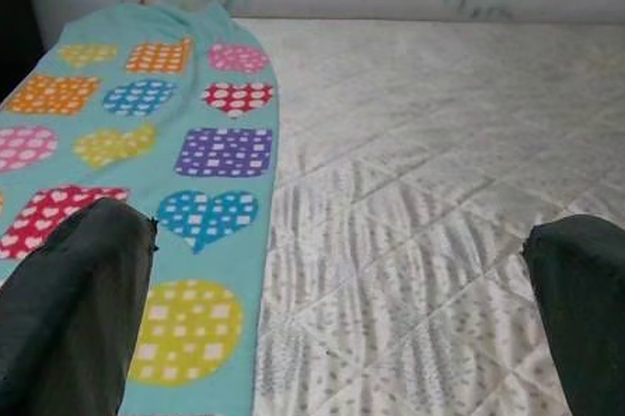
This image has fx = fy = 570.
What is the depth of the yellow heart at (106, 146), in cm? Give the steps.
Real size ≈ 11.5 cm
Endpoints: (78, 155), (155, 132)
Size in pixels = √((155 - 78)² + (155 - 132)²) = 80 px
Distance from the camera = focal length · real size / size in pixels = 570 · 11.5 / 80 = 81.9 cm
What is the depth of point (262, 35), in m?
1.20
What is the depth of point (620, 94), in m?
0.98
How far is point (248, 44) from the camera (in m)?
1.14
